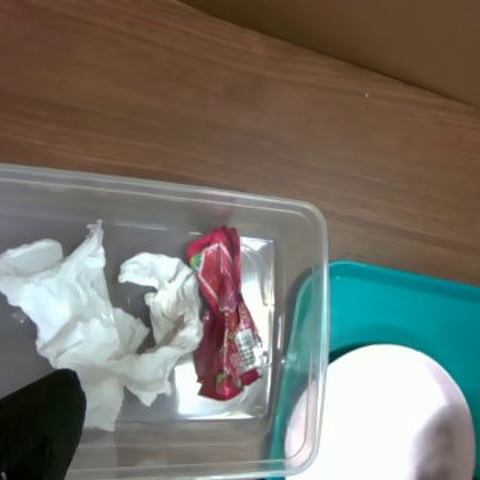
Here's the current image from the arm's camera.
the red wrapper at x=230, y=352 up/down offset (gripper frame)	down: 15.9 cm
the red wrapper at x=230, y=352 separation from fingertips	26.0 cm
